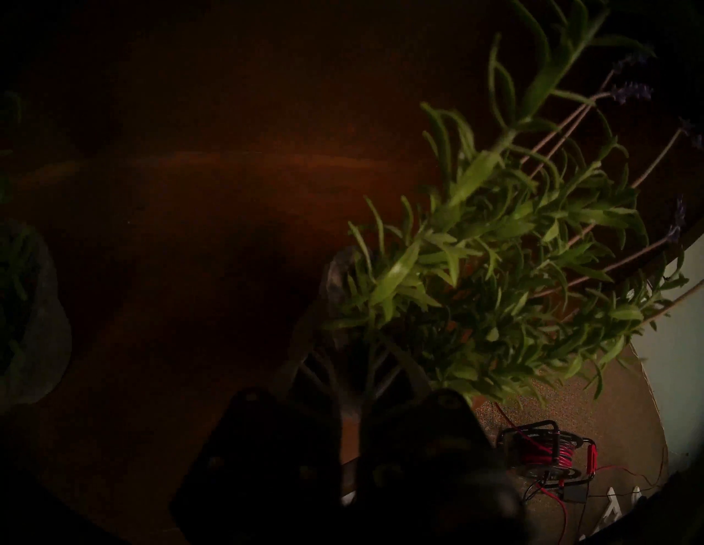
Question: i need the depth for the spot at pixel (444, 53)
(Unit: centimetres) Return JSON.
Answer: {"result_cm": 24.4}

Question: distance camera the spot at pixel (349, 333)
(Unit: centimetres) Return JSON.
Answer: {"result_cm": 11.4}

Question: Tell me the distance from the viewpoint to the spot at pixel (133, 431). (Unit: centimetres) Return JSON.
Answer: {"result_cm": 11.7}

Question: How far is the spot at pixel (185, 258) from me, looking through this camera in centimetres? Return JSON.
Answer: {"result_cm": 18.1}

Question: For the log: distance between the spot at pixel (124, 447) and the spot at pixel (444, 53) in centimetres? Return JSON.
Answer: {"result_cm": 40.8}

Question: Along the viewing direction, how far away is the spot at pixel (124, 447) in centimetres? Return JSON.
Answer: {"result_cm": 11.1}

